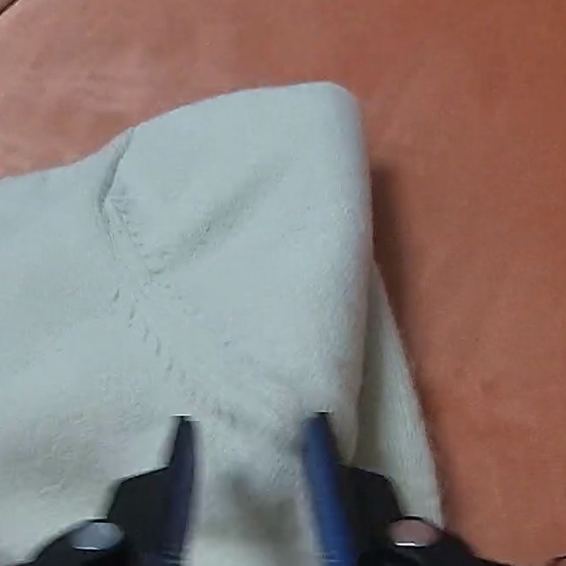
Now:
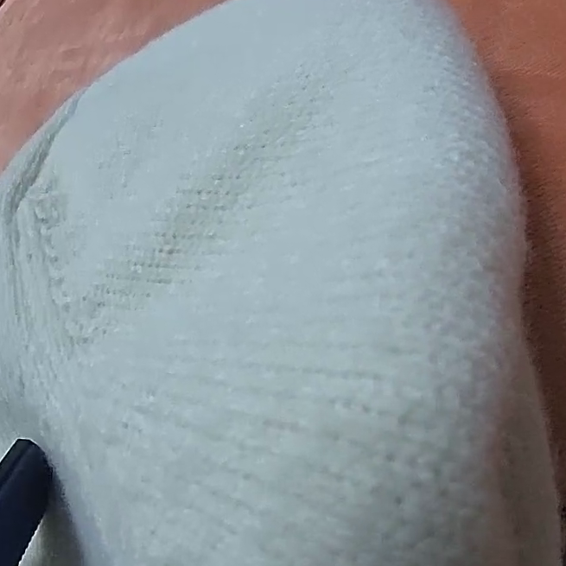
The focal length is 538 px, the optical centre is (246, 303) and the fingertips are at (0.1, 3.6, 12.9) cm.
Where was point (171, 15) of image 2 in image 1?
[188, 71]
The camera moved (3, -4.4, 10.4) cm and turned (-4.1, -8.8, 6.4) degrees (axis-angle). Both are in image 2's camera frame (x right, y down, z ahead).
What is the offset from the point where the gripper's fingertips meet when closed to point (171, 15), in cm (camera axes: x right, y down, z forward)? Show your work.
Match in image 1: (188, 71)
Lens distortion: significant, but it mostly cancels in the depth
Corrected for the turn = (188, 71) rotated by (4.1, 8.8, -6.4) degrees = (242, 30)
Disparity in x = 242 − 171 = 71 px
Pixels from centre = 242 − 246 = -4 px
Depth = (focal length × move right − pixels from centre × move ahead) / disparity = (538 × 3 − (-4) × 10.4) / 71 = (1614 − (-41.6)) / 71 = 1655.6 / 71 = 23.3 cm
Right of the camera ≈ -3.6 cm
Down from the camera ≈ -14.0 cm
From the fingertips = (right, down, depth) − fingertips = (-3.6, -14.0, 23.3) − (0.1, 3.6, 12.9) = (-3.7, -17.6, 10.4) cm
Between the fingers? no
